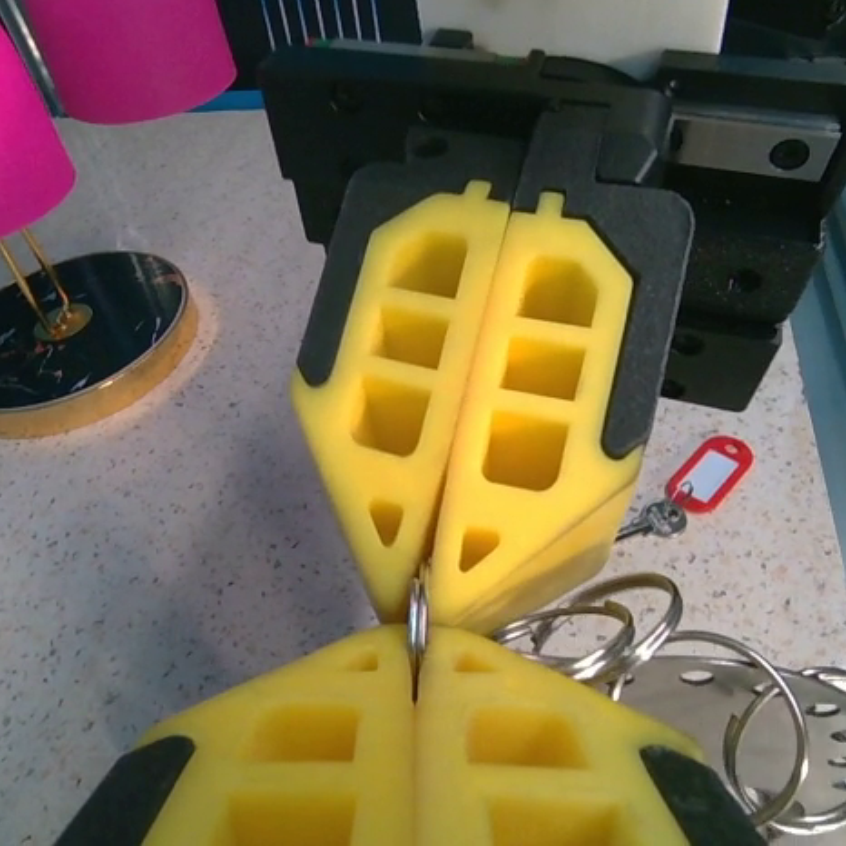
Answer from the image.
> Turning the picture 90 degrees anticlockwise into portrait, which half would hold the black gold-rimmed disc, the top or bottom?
Bottom.
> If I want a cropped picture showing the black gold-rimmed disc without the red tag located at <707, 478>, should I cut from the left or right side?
Right.
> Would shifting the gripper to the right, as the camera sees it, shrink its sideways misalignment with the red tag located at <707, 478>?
Yes.
